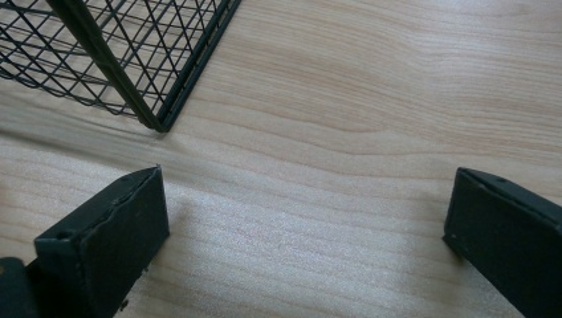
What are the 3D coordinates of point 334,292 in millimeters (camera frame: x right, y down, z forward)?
(17, 41, 88)

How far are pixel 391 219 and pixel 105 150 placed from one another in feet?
0.355

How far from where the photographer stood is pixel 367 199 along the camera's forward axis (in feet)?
0.330

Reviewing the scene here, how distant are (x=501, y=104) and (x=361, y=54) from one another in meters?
0.061

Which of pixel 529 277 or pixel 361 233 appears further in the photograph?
pixel 361 233

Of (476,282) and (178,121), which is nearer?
(476,282)

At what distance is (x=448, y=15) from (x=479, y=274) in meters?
0.123

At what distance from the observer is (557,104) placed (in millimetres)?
118

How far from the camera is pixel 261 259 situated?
0.302 feet

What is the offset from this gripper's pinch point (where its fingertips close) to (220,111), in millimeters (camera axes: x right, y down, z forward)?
(-33, -26, 5)

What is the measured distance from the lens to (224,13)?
0.143m

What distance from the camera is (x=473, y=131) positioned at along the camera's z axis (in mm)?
112

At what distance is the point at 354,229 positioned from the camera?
96mm

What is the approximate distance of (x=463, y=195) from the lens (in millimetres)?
75

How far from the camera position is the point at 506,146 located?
0.359 feet

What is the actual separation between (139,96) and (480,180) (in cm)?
9.9

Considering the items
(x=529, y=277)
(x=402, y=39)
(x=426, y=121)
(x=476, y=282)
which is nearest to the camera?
(x=529, y=277)

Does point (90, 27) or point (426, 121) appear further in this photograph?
point (426, 121)

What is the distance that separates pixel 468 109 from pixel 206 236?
11.4 cm

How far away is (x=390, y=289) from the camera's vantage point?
0.088 m

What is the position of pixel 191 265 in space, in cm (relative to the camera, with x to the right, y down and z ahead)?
(-2.8, 3.4, 9.1)

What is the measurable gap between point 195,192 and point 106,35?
95mm

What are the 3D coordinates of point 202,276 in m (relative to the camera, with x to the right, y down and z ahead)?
(-0.024, 0.037, 0.090)

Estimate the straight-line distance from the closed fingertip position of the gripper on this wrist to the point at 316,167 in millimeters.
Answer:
8

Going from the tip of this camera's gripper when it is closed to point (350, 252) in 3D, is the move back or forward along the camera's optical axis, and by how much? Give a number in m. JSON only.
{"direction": "back", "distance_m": 0.020}

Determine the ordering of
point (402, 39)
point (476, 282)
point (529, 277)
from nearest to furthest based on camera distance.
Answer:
point (529, 277) < point (476, 282) < point (402, 39)

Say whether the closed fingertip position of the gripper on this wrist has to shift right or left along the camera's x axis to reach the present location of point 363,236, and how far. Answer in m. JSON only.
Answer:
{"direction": "right", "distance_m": 0.019}
